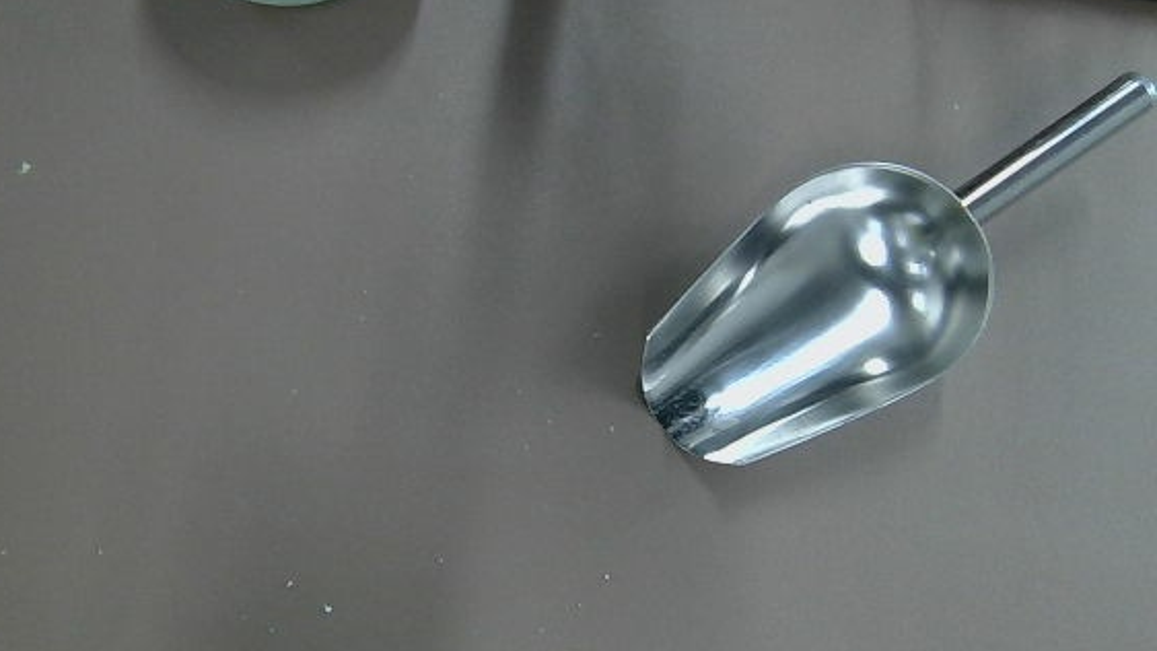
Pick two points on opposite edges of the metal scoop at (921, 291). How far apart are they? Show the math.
Actual span ~ 8.9 cm
Opposite edges: (864, 163), (952, 361)
Apparent span = sqrt((952 - 864)**2 + (361 - 163)**2) = 217 px
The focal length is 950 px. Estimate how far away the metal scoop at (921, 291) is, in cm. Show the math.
Depth = focal length * actual span / apparent span = 950 * 8.9 / 217 = 39.0 cm
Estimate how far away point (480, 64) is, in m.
0.45
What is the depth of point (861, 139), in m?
0.44
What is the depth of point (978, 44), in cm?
45.1
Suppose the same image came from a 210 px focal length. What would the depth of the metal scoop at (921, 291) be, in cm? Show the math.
Depth = focal length * actual span / apparent span = 210 * 8.9 / 217 = 8.6 cm
